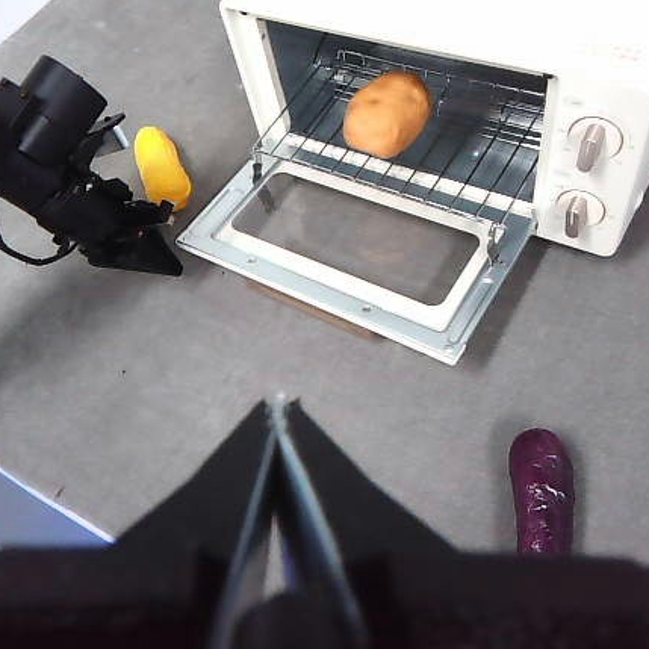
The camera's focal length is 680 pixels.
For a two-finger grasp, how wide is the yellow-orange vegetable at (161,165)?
49 mm
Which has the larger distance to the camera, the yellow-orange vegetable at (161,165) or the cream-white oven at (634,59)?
the yellow-orange vegetable
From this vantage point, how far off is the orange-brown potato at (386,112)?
580 mm
